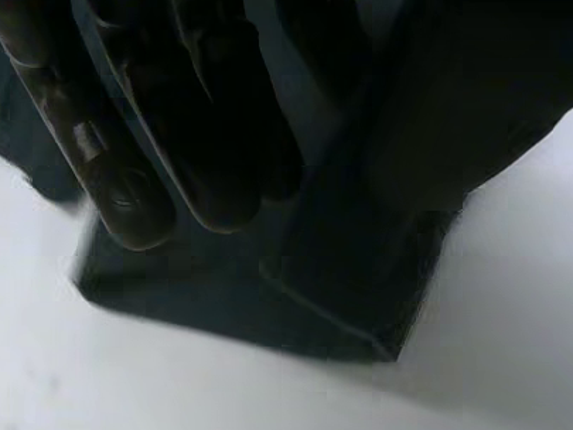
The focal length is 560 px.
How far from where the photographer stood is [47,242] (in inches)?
14.38

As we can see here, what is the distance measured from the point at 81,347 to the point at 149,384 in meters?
0.06

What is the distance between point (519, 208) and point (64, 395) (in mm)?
267

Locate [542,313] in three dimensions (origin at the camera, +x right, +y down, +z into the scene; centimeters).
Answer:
(10.8, 4.1, 23.1)

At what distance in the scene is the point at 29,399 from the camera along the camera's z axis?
327 mm

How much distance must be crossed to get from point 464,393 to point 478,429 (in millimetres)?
15

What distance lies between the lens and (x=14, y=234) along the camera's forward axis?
1.246ft

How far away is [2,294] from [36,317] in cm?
3.8

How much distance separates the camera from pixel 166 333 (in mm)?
304

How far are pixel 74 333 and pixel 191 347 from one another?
0.278ft

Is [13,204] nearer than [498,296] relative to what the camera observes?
No

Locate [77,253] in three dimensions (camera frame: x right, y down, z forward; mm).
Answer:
(-133, 25, 350)

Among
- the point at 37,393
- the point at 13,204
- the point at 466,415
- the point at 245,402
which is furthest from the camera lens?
the point at 13,204

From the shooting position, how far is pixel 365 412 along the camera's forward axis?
0.807 ft

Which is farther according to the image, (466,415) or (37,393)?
(37,393)

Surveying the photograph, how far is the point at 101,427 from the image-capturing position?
0.30 meters

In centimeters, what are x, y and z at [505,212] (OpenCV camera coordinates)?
(9.9, -0.1, 25.1)

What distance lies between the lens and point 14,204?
1.279 ft

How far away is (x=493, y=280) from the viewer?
24.3 cm

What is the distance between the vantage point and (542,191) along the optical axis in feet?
0.81

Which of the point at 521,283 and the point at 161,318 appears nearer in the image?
the point at 521,283

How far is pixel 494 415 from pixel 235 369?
124 millimetres

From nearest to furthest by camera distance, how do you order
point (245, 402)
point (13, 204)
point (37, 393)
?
point (245, 402), point (37, 393), point (13, 204)
